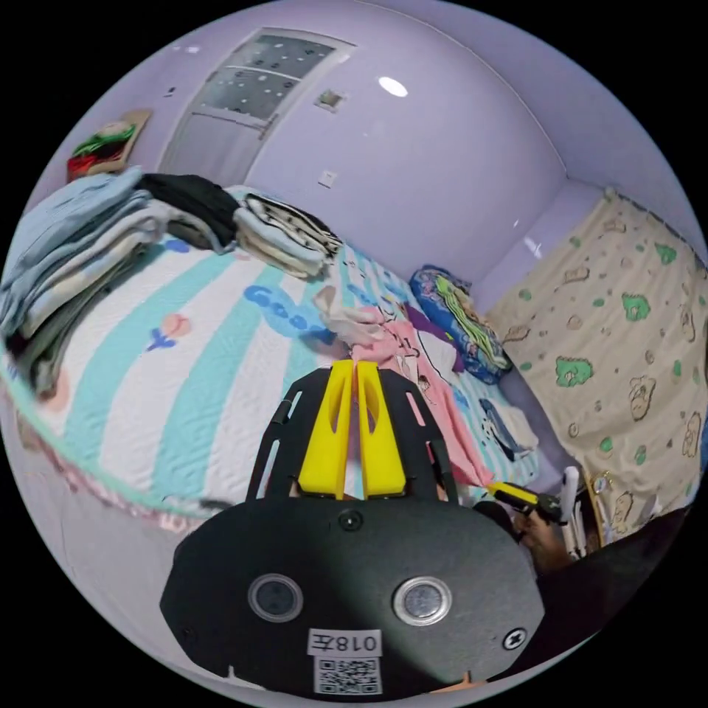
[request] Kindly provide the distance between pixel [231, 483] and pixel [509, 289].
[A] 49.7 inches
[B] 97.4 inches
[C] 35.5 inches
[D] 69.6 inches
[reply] B
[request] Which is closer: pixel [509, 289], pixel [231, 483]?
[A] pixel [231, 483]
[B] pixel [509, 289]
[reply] A
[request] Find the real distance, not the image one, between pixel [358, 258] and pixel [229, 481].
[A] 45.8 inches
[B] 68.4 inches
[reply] B
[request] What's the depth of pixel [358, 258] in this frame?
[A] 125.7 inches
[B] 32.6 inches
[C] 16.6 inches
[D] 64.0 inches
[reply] D
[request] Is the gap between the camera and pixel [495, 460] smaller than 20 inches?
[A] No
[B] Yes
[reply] A
